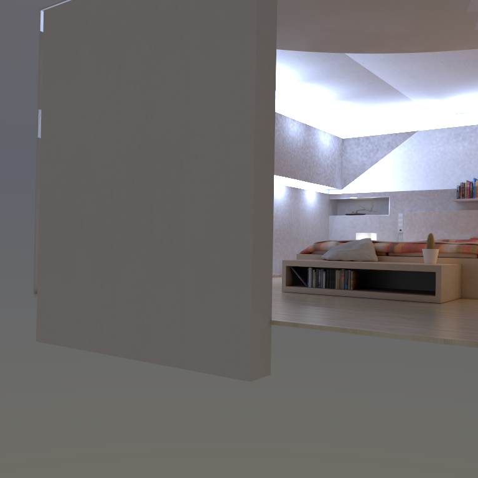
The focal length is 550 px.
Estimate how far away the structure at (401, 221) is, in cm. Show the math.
Edge pixels: (400, 213), (400, 233)
Physical span ~ 30.2 cm
Span in pixels = 233 - 213 = 20 px
Depth = focal length * physical span / span in pixels = 550 * 30.2 / 20 = 830.5 cm
